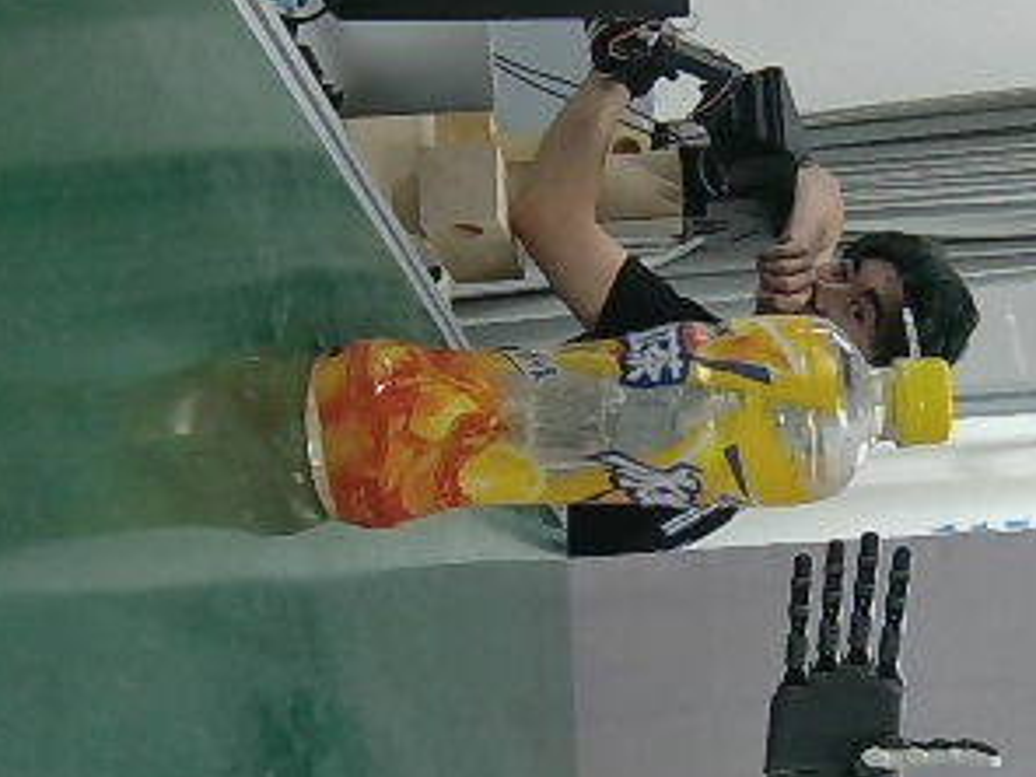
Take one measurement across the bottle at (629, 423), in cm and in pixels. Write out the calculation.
Real span: about 6.2 cm
Endpoints: (624, 338), (634, 502)
Apparent span = sqrt((634 - 624)^2 + (502 - 338)^2) = 164 px
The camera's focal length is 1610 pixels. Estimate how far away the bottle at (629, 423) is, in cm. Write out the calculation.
Distance = focal length * real span / apparent span = 1610 * 6.2 / 164 = 60.9 cm
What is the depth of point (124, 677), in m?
0.37
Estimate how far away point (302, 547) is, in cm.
54.1
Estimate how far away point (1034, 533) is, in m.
1.71
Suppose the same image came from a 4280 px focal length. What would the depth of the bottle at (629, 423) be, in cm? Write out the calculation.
Distance = focal length * real span / apparent span = 4280 * 6.2 / 164 = 161.8 cm
